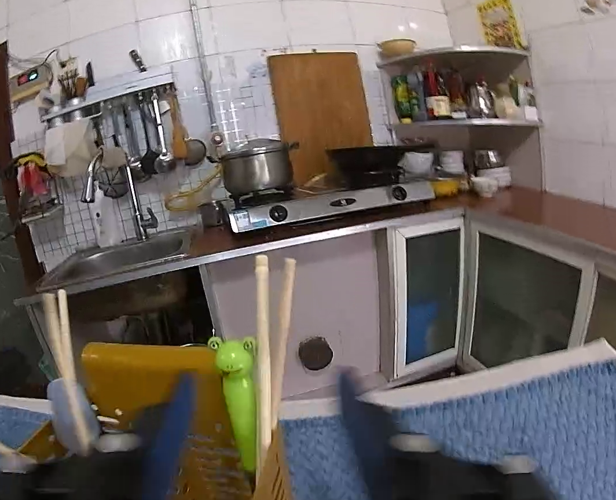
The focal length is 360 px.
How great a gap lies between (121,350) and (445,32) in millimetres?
2157

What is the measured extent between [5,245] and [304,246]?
1.441 metres

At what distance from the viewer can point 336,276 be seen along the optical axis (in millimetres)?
1177

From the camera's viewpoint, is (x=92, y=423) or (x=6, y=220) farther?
(x=6, y=220)

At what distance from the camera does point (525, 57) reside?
122.3cm

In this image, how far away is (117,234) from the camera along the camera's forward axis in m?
1.373

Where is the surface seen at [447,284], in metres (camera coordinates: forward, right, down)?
(1.254, 0.520, 0.118)

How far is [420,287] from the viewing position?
1221 mm

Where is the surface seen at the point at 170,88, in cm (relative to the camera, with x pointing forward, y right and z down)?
(130.0, -54.7, -68.6)

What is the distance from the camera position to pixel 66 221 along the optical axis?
1.330 metres

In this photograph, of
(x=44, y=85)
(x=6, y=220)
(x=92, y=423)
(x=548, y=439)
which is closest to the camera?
(x=92, y=423)

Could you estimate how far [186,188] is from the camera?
4.676 ft

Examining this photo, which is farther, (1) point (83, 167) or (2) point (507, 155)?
(2) point (507, 155)

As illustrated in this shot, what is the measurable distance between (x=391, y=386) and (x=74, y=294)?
46.92 inches

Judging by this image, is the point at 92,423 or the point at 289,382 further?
the point at 289,382

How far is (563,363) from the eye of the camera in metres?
0.343

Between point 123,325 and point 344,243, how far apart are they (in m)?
1.111

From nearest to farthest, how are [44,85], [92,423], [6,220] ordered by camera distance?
[92,423]
[44,85]
[6,220]

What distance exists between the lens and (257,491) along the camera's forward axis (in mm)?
125

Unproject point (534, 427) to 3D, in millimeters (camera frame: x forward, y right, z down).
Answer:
(269, 233, 166)

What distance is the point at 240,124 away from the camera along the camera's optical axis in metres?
1.466

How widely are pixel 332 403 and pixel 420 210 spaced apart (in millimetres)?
937

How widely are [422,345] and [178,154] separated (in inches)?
47.86
